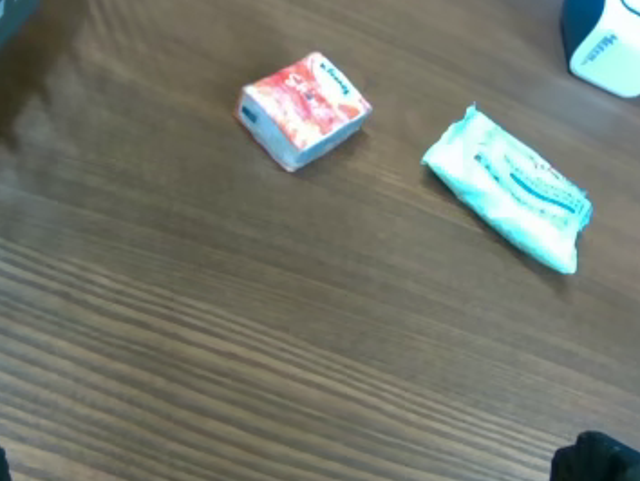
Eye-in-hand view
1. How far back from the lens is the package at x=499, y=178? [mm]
386
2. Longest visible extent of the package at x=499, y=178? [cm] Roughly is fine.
11
